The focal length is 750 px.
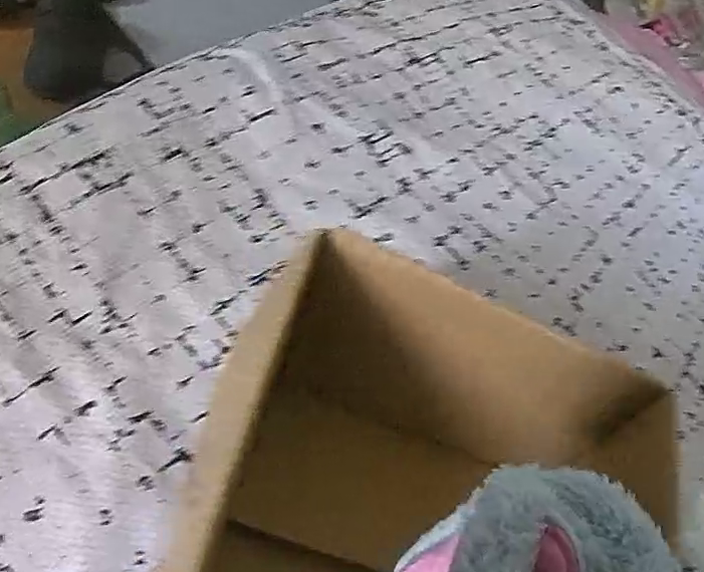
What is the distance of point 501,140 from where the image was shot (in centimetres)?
51.7

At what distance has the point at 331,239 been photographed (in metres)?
0.263

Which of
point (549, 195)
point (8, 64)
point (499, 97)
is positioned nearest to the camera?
point (549, 195)

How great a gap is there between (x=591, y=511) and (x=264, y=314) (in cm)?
13.3

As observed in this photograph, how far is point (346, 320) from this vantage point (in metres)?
0.288

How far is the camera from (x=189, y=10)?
1274mm

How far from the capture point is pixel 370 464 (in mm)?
310

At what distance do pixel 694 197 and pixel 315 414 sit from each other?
429 mm

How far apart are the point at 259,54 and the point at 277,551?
302mm

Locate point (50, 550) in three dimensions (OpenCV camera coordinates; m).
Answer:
(-0.114, 0.090, 0.247)

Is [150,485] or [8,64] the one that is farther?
[8,64]

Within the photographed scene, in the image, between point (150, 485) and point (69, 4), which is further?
point (69, 4)

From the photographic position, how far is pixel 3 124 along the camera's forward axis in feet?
3.096

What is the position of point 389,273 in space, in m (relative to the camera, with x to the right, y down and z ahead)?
(0.013, -0.004, 0.267)

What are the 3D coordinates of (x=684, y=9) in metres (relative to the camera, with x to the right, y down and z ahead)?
(0.425, -0.396, 0.899)

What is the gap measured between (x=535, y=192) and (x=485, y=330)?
9.70 inches

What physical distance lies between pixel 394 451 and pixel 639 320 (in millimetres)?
213

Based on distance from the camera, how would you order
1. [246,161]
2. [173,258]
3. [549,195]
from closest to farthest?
[173,258] → [246,161] → [549,195]

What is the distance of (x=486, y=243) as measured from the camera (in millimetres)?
435

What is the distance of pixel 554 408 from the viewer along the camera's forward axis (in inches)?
11.56

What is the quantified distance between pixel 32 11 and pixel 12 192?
938 millimetres

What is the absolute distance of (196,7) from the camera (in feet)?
4.225

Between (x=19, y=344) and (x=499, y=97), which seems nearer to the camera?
(x=19, y=344)
